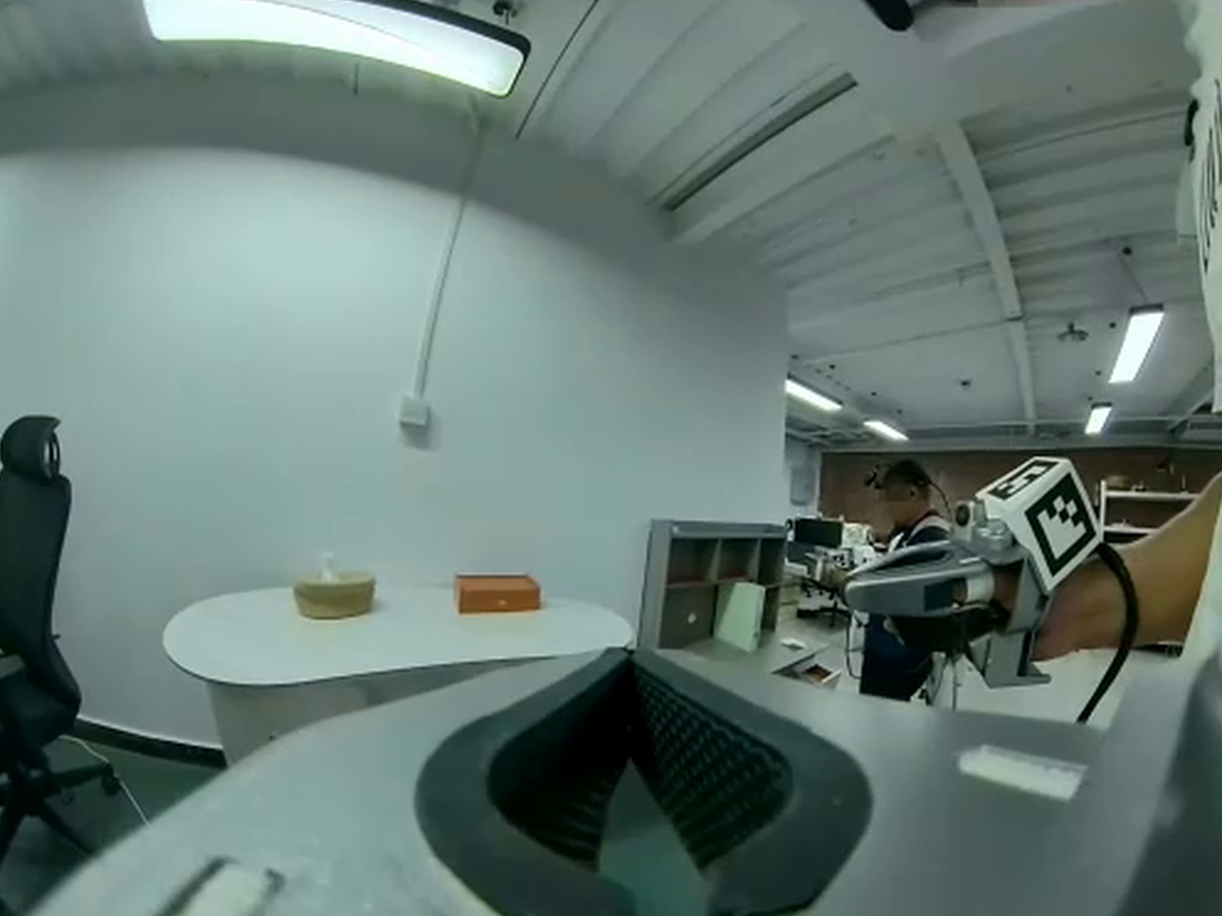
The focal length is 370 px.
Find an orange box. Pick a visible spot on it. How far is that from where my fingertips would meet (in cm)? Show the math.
Where the fingertips would meet: pixel (643, 643), depth ≈ 11.0 cm
Orange box: pixel (497, 591), depth ≈ 104.2 cm
Forward = object depth - fingertip depth = 104.2 - 11.0 = 93.2 cm
Right of the fingertips ≈ -36.4 cm
Down from the fingertips ≈ 29.8 cm
Distance = √(forward² + right² + down²) = √(93.2² + (-36.4)² + 29.8²) = 104.4 cm
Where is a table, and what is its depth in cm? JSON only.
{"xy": [396, 633], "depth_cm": 78.9}
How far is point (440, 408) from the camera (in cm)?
117.4
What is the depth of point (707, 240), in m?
1.805
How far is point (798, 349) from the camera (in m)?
3.159
